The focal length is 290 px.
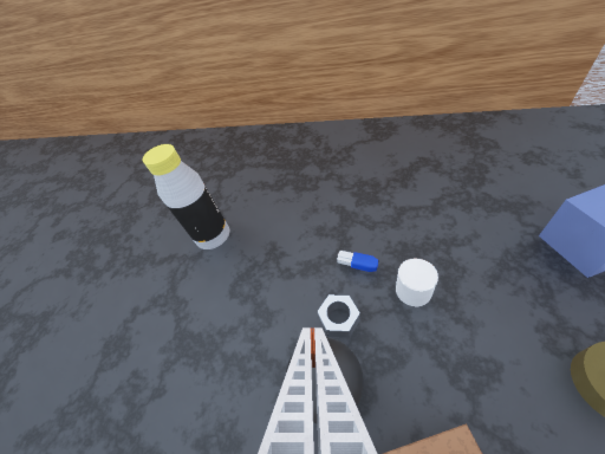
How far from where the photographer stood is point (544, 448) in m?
0.19

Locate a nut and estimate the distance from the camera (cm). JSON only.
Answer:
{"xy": [334, 305], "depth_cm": 26.5}

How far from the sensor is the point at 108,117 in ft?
2.33

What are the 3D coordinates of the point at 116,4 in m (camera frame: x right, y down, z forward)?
(-0.329, -0.393, 0.507)

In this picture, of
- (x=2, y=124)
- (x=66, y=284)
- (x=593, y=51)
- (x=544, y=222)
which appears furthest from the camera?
(x=2, y=124)

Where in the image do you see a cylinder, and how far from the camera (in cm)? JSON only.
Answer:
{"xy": [416, 281], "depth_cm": 24.2}

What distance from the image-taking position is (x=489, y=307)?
249 millimetres

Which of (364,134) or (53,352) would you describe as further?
(364,134)

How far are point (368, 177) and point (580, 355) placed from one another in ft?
0.85

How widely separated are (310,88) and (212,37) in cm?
19.8

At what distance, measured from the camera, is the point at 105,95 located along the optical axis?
2.163 ft

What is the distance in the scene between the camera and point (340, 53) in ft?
1.66

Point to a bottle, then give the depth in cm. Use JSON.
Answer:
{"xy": [187, 198], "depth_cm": 28.5}

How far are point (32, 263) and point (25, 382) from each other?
0.17 m

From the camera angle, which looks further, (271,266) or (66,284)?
(66,284)

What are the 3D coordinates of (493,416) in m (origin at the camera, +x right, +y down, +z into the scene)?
(0.135, 0.134, 0.202)

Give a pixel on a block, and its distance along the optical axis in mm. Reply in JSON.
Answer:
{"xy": [580, 231], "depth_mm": 242}

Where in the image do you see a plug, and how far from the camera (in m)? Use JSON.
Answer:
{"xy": [358, 260], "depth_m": 0.287}

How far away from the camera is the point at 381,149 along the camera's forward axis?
410 millimetres

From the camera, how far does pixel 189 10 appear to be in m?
0.49

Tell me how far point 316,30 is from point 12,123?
0.87 metres

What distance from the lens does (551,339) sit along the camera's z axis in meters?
0.23
